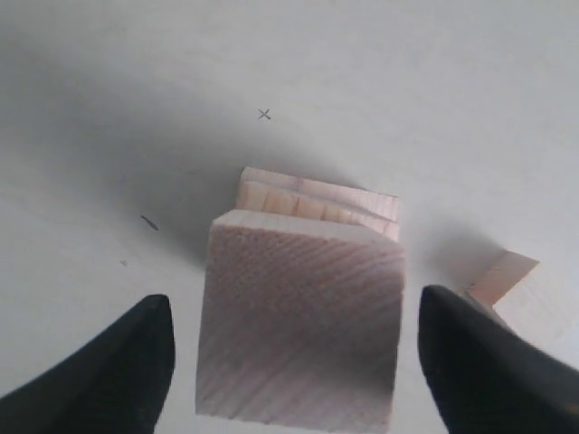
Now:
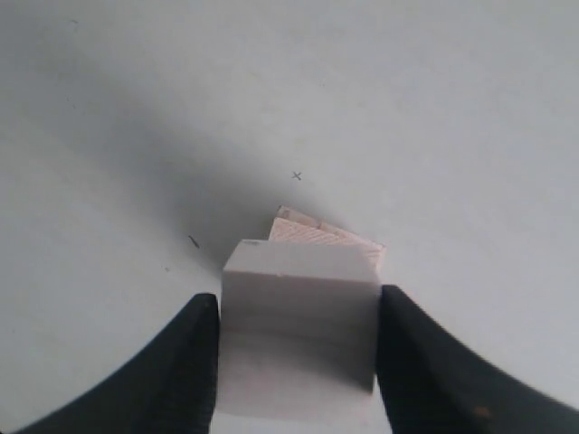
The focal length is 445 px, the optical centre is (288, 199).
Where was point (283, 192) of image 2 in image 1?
[252, 139]
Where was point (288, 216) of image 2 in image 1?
[257, 178]
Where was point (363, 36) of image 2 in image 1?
out of view
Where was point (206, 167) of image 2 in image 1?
[145, 124]
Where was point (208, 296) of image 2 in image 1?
on the gripper
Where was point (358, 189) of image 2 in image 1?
[349, 118]
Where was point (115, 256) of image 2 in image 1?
[55, 258]
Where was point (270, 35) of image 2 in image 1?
out of view
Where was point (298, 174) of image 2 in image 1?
[266, 113]
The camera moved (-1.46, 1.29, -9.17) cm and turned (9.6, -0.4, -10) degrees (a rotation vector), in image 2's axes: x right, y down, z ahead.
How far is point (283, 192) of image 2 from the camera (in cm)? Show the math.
Match in image 1: (252, 139)
Lens distortion: small
Without the rotation = (252, 139) rotated by (-9.6, 0.4, 10) degrees = (260, 209)
Shift in x = 260 - 283 = -23 px
Pixels from centre = 260 - 288 = -28 px
Depth = (focal length * move right - pixels from centre * move ahead) / shift = (445 * (-1.46) - (-28) * (-9.17)) / (-23) = (-649.7 - 256.76) / (-23) = -906.46 / (-23) = 39.4 cm
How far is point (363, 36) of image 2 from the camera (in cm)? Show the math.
Match in image 1: out of view, so can't triangulate
Estimated depth ~ 41.0 cm
